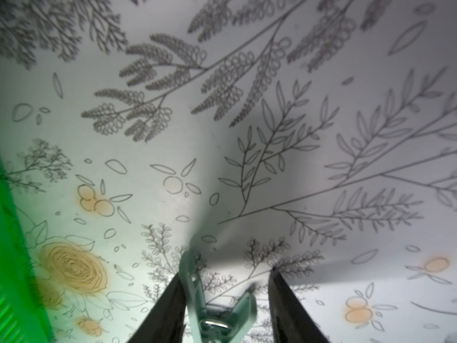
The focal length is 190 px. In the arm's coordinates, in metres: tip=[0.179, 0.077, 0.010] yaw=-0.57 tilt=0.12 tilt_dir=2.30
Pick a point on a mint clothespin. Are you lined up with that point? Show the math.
Mint clothespin: at (212, 330)
Where the gripper would land: (227, 276)
Gap right in the image ≈ -0.008 m
Gap up in the image ≈ -0.036 m
Image right, in the arm's axes = (cos(yaw), sin(yaw)) = (cos(-0.57), sin(-0.57)) = (0.842, -0.540)
Image up, in the arm's axes = (-sin(yaw), cos(yaw)) = (0.540, 0.842)
Move = gap right × image right + gap up × image up = -0.008 × (0.842, -0.540) + (-0.036) × (0.540, 0.842) = (-0.026, -0.026) m
New position = tip + move = (0.179, 0.077) + (-0.026, -0.026) = (0.153, 0.051) m
Distance to move = √((-0.026)² + (-0.026)²) = 0.037 m
Lined up (within 0.02 m)? 0.037 ≥ 0.02, so no
